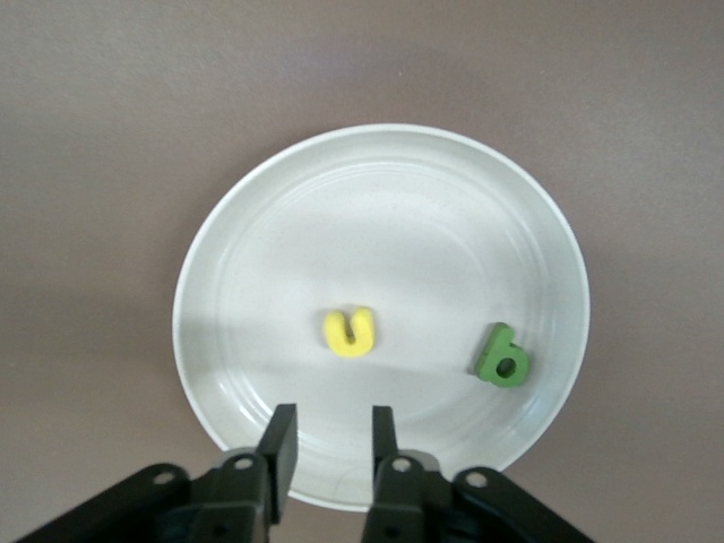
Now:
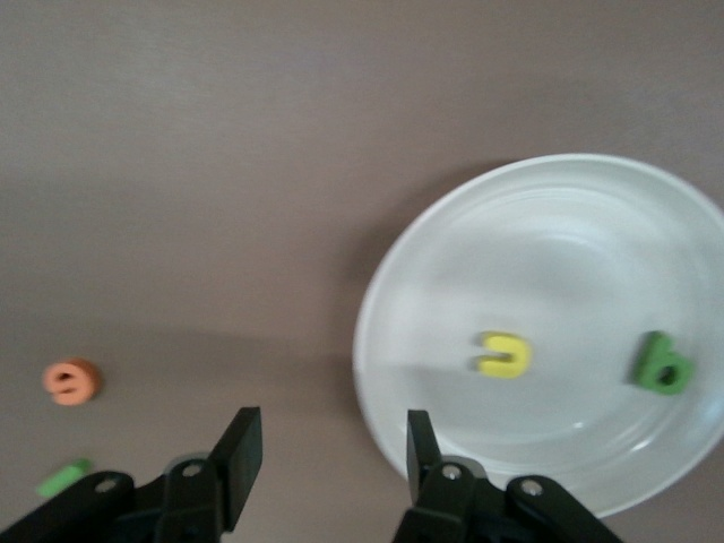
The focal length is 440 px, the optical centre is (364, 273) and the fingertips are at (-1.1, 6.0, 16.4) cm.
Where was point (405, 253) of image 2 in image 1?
[236, 213]
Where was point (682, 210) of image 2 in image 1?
[527, 201]
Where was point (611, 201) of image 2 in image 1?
[461, 184]
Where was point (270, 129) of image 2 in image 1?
[95, 59]
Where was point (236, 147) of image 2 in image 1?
[55, 74]
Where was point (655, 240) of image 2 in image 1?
[503, 230]
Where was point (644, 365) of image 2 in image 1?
[485, 356]
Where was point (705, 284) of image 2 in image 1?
[547, 280]
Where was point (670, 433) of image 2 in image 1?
[496, 428]
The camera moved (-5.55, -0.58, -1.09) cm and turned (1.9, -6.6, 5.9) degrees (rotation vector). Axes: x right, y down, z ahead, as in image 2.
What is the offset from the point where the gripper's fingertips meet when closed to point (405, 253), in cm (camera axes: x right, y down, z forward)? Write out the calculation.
Same point in image 1: (236, 213)
Lens distortion: small
Corrected for the turn = (236, 213) rotated by (-1.9, 6.6, -5.9) degrees = (285, 240)
Shift in x = 285 − 405 = -120 px
Pixels from centre = 285 − 364 = -79 px
Depth = (focal length × move right − pixels from centre × move ahead) ÷ shift = (440 × (-5.55) − (-79) × (-1.09)) ÷ (-120) = (-2442 − 86.11) ÷ (-120) = -2528.11 ÷ (-120) = 21.1 cm
Right of the camera = (x − centre x) × depth ÷ focal length = (405 − 364) × 21.1 ÷ 440 = 2.0 cm
Down from the camera = (y − centre y) × depth ÷ focal length = (253 − 273) × 21.1 ÷ 440 = -1.0 cm
From the fingertips = (right, down, depth) − fingertips = (2.0, -1.0, 21.1) − (-1.1, 6.0, 16.4) = (3.1, -7.0, 4.7) cm
Between the fingers? no
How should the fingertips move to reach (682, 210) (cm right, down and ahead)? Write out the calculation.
Same point in image 1: (527, 201)
Lens distortion: small
Corrected for the turn = (527, 201) rotated by (-1.9, 6.6, -5.9) degrees = (578, 193)
Shift in x = 578 − 682 = -104 px
Pixels from centre = 578 − 364 = 214 px
Depth = (focal length × move right − pixels from centre × move ahead) ÷ shift = (440 × (-5.55) − 214 × (-1.09)) ÷ (-104) = (-2442 − (-233.26)) ÷ (-104) = -2208.74 ÷ (-104) = 21.2 cm
Right of the camera ≈ 15.5 cm
Down from the camera ≈ -3.1 cm
From the fingertips = (right, down, depth) − fingertips = (15.5, -3.1, 21.2) − (-1.1, 6.0, 16.4) = (16.6, -9.1, 4.8) cm
Between the fingers? no
